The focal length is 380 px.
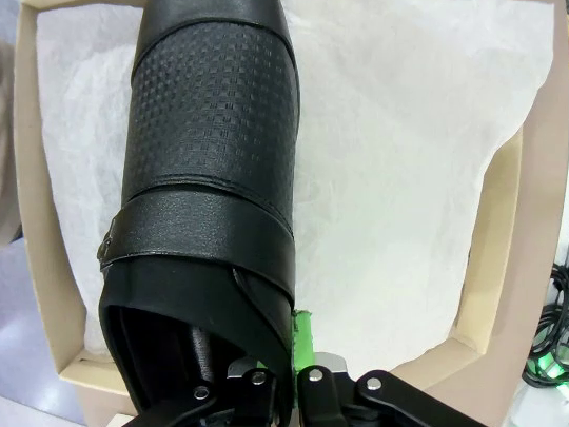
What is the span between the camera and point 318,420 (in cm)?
8.4

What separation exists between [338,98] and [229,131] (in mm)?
132

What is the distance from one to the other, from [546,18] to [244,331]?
0.315 m

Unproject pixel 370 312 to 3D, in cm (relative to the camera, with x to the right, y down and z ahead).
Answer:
(6.1, 7.0, 26.2)

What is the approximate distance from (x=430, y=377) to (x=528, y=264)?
0.465ft

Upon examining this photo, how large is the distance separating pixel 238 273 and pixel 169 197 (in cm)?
3.1

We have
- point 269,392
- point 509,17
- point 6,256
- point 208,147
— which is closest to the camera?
point 269,392

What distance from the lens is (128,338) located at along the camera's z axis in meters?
0.118

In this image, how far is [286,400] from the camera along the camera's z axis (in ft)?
0.345

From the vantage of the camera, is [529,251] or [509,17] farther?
[529,251]

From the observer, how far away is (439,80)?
0.239 meters

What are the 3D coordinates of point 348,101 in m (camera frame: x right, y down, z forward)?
(0.040, -0.071, 0.235)

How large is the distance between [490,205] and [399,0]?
0.186 m

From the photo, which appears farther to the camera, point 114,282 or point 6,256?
point 6,256

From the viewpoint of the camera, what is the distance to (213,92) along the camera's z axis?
12.2 cm

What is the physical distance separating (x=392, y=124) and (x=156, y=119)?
0.163 metres

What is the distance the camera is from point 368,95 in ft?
0.779

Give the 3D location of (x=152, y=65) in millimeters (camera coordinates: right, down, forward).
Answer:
(-48, -53, 127)

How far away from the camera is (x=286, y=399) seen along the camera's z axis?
10.5 centimetres

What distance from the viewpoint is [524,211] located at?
30.0 centimetres

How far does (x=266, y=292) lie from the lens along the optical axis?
113 mm

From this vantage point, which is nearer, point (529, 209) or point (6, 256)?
point (529, 209)

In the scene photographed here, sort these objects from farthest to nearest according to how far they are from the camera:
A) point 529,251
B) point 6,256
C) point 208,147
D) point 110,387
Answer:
point 6,256 → point 529,251 → point 110,387 → point 208,147
